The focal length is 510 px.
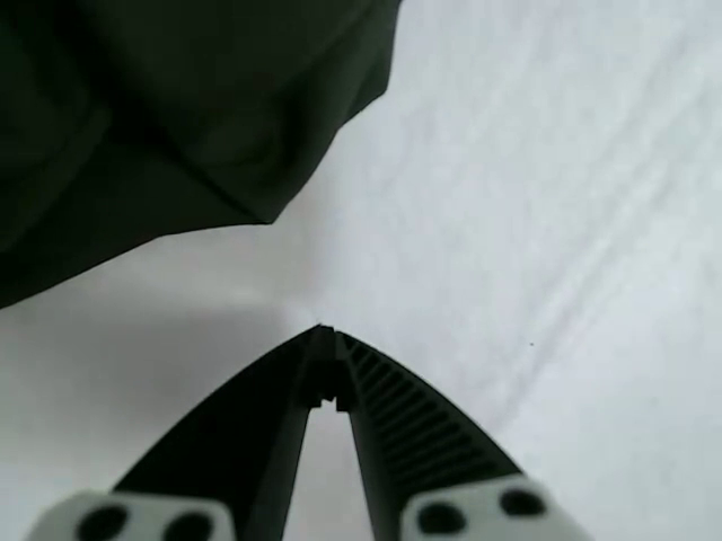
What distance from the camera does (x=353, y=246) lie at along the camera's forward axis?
0.420ft

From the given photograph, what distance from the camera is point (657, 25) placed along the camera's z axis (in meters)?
0.108

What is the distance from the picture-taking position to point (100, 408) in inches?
5.82

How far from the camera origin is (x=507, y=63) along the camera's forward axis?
11.2 cm

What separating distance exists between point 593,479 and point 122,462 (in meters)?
0.145

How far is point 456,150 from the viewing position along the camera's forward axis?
11.9 cm

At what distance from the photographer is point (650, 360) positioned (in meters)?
0.140

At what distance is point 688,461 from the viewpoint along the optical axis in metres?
0.155

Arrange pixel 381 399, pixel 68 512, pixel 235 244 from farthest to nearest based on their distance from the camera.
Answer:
pixel 235 244, pixel 381 399, pixel 68 512

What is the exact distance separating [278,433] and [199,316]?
54 mm

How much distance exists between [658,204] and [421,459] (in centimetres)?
8.6

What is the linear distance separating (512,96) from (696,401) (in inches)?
4.06

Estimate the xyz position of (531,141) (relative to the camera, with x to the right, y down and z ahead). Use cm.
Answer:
(3.9, -3.0, 11.8)

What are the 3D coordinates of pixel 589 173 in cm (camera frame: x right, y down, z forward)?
(5.4, -2.3, 12.1)

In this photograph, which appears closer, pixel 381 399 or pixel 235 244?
pixel 381 399

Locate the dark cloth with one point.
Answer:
(169, 102)

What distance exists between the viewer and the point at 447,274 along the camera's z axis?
0.131 meters

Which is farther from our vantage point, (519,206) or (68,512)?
(519,206)
